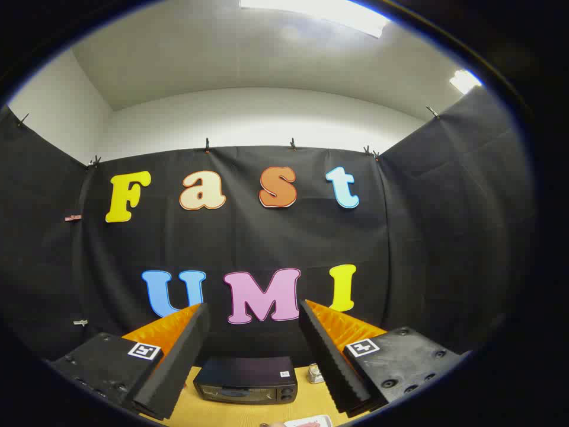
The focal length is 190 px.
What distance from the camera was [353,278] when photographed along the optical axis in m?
0.824

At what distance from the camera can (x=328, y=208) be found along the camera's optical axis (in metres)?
0.880

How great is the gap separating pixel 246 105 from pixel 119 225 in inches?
48.69

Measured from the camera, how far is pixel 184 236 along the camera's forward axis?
70.4 centimetres

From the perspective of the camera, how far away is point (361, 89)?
1476 mm

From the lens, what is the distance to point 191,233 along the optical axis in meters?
0.715

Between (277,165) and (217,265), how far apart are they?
581 mm

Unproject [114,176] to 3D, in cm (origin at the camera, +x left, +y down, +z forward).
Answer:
(85.1, -22.8, 65.9)

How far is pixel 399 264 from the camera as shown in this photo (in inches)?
33.45

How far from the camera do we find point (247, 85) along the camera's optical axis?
1294mm

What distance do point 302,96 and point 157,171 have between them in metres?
1.382

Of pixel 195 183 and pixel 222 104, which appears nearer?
pixel 195 183

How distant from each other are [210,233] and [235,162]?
38.7 cm

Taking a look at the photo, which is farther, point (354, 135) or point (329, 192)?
point (354, 135)

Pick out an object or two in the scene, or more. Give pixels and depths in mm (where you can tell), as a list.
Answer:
- toaster oven [246, 381]
- light wooden table [203, 409]
- black cloth wall [250, 237]: 767 mm

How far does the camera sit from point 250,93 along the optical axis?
1.244 metres

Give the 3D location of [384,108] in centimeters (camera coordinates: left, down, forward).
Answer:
(-126.9, -141.5, 168.1)
